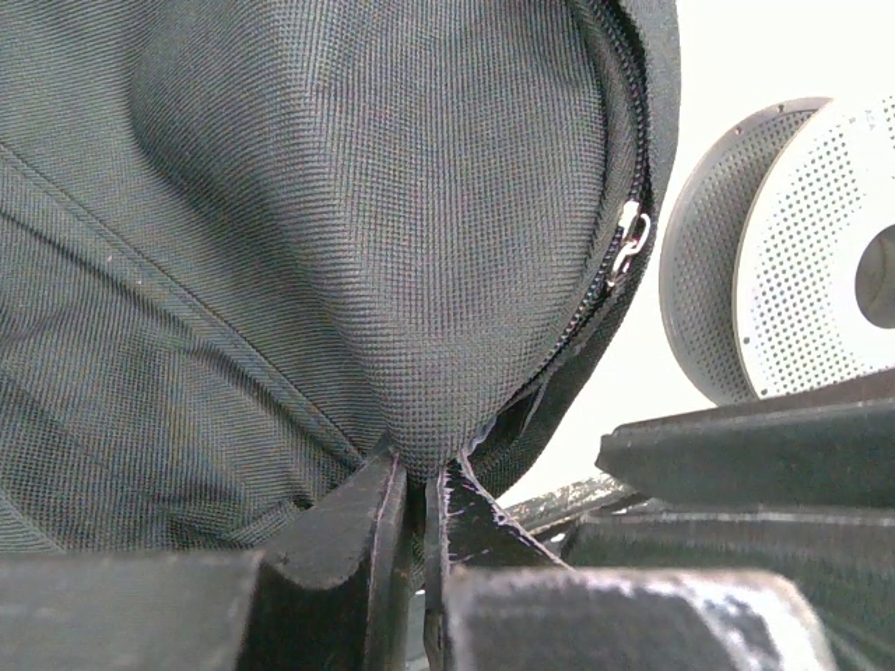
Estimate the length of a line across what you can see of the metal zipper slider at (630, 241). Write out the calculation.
True span: about 1.5 cm
Endpoints: (621, 277), (640, 202)
Span in the image = sqrt((640 - 621)^2 + (277 - 202)^2) = 77 px
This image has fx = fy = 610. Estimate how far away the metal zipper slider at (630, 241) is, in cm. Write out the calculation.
Distance = focal length * true span / span in the image = 610 * 1.5 / 77 = 11.9 cm
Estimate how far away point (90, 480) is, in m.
0.18
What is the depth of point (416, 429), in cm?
11.0
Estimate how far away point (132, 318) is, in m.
0.18
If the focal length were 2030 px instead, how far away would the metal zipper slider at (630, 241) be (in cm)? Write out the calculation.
Distance = focal length * true span / span in the image = 2030 * 1.5 / 77 = 39.5 cm
